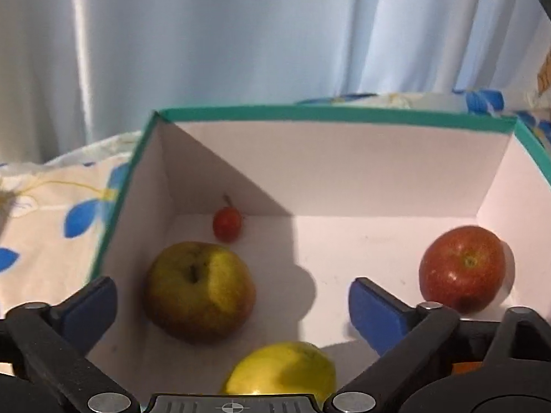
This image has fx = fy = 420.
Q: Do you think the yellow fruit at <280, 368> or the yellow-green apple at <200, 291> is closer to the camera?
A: The closer one is the yellow fruit.
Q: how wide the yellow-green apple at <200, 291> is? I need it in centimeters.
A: Around 6.7 centimeters across.
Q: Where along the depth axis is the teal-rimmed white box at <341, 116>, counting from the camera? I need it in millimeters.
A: 278 millimeters or so.
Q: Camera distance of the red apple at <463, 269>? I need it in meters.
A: Looks like 0.240 meters.
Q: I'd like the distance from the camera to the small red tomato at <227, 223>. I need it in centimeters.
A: Roughly 32.2 centimeters.
